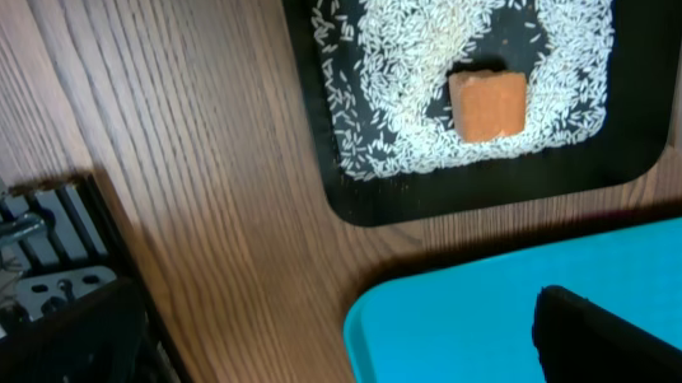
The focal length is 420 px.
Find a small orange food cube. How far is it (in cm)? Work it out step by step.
Pixel: (486, 92)
Endpoints: (452, 109), (525, 102)
Size in the image = sqrt((525 - 452)^2 + (109 - 102)^2) = 73 px
True size: about 3.9 cm
Depth = focal length * true size / size in the image = 420 * 3.9 / 73 = 22.4 cm
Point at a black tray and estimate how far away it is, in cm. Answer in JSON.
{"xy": [602, 162], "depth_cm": 26.2}
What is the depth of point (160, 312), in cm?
30.8
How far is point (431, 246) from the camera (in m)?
0.292
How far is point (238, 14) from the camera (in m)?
0.224
